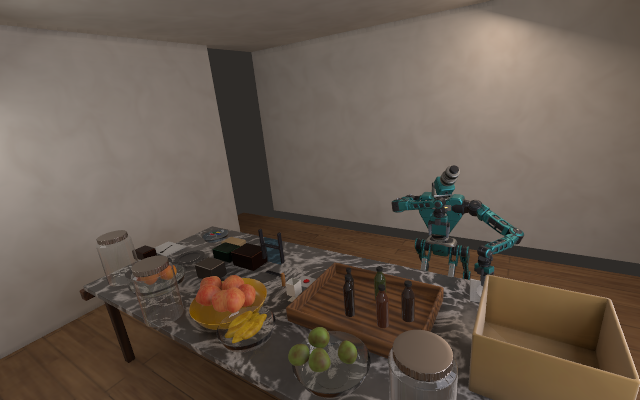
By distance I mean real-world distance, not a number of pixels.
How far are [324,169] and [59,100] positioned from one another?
325.8cm

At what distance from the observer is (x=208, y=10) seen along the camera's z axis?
2.681 metres

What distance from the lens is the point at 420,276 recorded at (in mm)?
2064

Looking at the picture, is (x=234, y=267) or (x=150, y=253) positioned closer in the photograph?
(x=234, y=267)

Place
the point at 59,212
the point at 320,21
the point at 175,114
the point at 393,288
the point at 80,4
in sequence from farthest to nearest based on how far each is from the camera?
the point at 175,114
the point at 320,21
the point at 59,212
the point at 80,4
the point at 393,288

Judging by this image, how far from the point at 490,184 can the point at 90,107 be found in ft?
14.536

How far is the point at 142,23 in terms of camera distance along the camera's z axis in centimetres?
288.2

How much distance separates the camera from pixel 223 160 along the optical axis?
15.014 feet

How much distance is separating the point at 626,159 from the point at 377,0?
2.840 m

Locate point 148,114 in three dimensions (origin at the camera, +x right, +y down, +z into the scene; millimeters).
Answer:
(-1970, -982, 3609)

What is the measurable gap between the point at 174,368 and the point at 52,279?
160.9 cm

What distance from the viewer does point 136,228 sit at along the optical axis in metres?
3.616

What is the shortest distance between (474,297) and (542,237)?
2501 mm

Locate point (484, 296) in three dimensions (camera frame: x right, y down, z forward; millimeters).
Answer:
(729, 428, 1393)

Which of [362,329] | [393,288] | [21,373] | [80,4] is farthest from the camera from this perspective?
[21,373]

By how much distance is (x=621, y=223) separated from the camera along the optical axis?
126.71 inches

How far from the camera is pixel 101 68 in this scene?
10.409 ft

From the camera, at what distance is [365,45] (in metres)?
4.041

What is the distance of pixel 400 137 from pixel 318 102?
1347mm

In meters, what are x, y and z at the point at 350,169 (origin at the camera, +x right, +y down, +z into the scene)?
(0.458, -0.458, 4.720)

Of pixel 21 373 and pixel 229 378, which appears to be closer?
pixel 229 378

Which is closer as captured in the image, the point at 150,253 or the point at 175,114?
the point at 150,253

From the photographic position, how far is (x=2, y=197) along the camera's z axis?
2653mm
